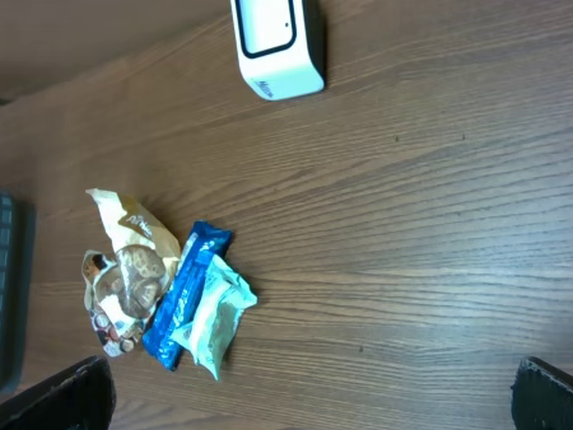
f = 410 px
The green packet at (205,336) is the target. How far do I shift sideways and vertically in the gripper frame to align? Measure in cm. 12 left, then 23 down
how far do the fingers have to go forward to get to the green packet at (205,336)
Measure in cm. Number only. 29
